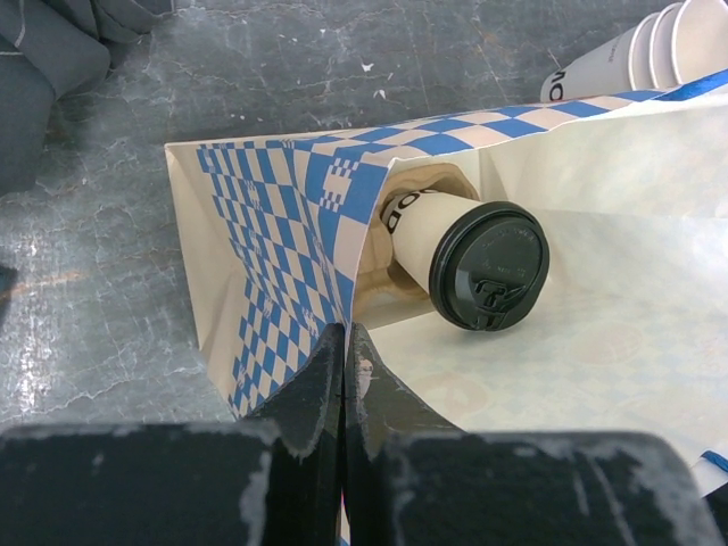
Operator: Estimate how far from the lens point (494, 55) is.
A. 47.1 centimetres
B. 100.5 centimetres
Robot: A
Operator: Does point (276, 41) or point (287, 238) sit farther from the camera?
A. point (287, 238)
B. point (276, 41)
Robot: B
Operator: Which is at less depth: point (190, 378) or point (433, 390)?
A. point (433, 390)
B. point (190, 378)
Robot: A
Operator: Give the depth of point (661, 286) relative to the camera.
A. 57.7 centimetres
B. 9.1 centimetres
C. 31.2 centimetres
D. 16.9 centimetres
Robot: C
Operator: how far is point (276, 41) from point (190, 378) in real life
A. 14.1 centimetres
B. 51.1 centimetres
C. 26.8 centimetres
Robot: C
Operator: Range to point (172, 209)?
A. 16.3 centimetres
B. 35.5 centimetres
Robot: B
